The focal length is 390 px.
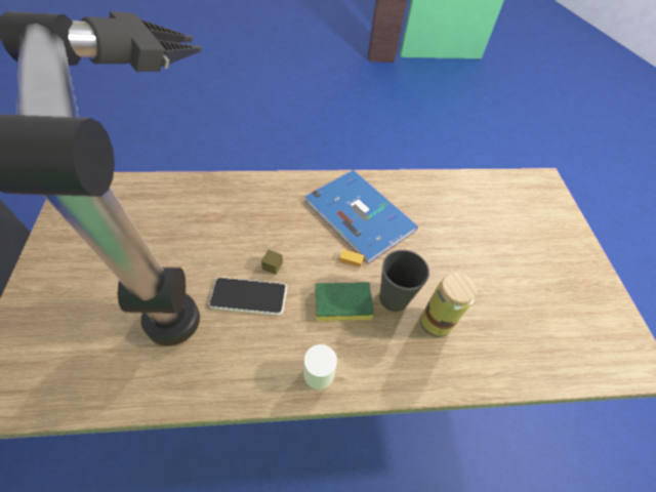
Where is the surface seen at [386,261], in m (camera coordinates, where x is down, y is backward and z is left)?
(0.029, -0.722, -0.108)

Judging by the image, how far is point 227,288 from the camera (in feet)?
2.529

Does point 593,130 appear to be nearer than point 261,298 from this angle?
No

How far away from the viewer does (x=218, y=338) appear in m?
0.719

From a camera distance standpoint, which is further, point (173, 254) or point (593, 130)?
point (593, 130)

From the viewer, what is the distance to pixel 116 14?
71.5 centimetres

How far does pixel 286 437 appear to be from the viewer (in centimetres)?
126.6

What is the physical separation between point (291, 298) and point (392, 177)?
419mm

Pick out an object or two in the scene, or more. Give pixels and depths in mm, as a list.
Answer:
- sponge (343,301): 749 mm
- cylinder (320,366): 628 mm
- cup (403,275): 770 mm
- jar (448,304): 647 mm

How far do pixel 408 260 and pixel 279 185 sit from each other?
0.386 meters

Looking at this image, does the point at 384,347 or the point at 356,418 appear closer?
the point at 384,347

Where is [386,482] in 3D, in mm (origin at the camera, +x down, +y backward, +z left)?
(727, -1209, -181)

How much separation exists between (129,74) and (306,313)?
2.307m

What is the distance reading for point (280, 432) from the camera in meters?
1.274

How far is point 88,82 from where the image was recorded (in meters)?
2.306

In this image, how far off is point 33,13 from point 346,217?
640 millimetres

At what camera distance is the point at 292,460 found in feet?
4.031

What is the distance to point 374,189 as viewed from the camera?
942 millimetres
